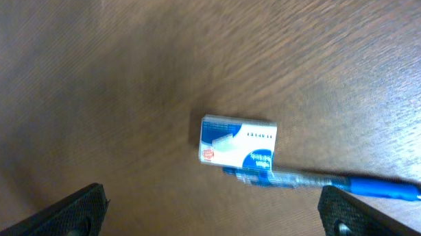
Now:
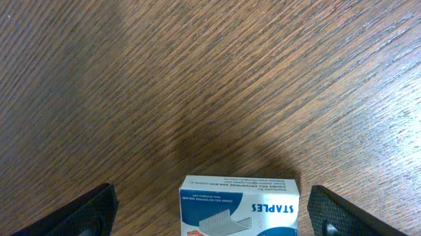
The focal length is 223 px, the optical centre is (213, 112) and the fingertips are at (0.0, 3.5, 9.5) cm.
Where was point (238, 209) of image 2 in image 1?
[238, 134]
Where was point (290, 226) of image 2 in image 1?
[270, 149]
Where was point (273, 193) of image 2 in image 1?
[261, 126]
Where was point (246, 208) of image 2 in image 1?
[243, 134]
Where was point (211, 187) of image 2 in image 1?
[222, 121]
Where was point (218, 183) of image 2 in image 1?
[226, 119]
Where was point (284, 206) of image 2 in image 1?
[267, 135]
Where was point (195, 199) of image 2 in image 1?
[211, 127]
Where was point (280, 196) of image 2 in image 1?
[265, 128]
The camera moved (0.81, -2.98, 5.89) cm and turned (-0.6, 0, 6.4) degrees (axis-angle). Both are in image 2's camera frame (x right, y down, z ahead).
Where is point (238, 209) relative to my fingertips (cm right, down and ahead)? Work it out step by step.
Same point in image 1: (238, 134)
Lens distortion: small
Corrected for the turn = (238, 134) rotated by (0.6, 0, -6.4) degrees = (240, 129)
Parallax in y = 129 − 209 = -80 px
Pixels from centre = 129 − 112 = 17 px
Depth = (focal length × move down − pixels from centre × move ahead) ÷ parallax = (223 × (-2.98) − 17 × 5.89) ÷ (-80) = (-664.54 − 100.13) ÷ (-80) = -764.67 ÷ (-80) = 9.6 cm
Right of the camera = (x − centre x) × depth ÷ focal length = (238 − 213) × 9.6 ÷ 223 = 1.1 cm
Down from the camera = (y − centre y) × depth ÷ focal length = (209 − 112) × 9.6 ÷ 223 = 4.2 cm
Offset = (right, down, depth) − fingertips = (1.1, 4.2, 9.6) − (0.0, 3.5, 9.5) = (1.1, 0.7, 0.1) cm
Would the fingertips close on that exact spot? yes
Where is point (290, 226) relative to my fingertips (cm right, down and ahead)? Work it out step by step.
Same point in image 1: (270, 149)
Lens distortion: small
Corrected for the turn = (270, 149) rotated by (0.6, 0, -6.4) degrees = (274, 140)
Parallax in y = 140 − 226 = -86 px
Pixels from centre = 140 − 112 = 28 px
Depth = (focal length × move down − pixels from centre × move ahead) ÷ parallax = (223 × (-2.98) − 28 × 5.89) ÷ (-86) = (-664.54 − 164.92) ÷ (-86) = -829.46 ÷ (-86) = 9.6 cm
Right of the camera = (x − centre x) × depth ÷ focal length = (290 − 213) × 9.6 ÷ 223 = 3.3 cm
Down from the camera = (y − centre y) × depth ÷ focal length = (226 − 112) × 9.6 ÷ 223 = 4.9 cm
Offset = (right, down, depth) − fingertips = (3.3, 4.9, 9.6) − (0.0, 3.5, 9.5) = (3.3, 1.4, 0.1) cm
Would the fingertips close on that exact spot? maybe
